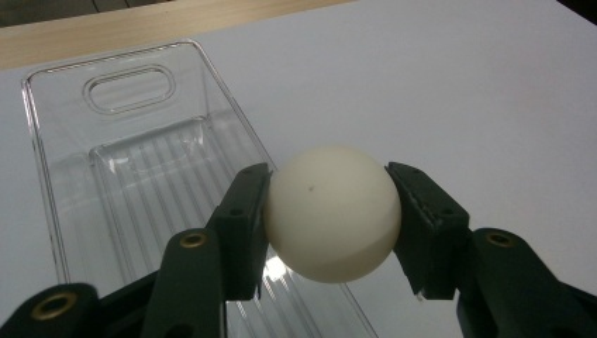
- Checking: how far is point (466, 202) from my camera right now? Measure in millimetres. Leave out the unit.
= 253
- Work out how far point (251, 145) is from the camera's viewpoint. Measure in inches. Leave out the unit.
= 10.0
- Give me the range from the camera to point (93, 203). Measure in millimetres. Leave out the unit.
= 209
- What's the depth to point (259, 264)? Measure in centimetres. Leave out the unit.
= 8.2
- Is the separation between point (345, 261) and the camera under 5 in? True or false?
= True.
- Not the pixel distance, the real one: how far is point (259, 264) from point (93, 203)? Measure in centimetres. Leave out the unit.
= 18.3
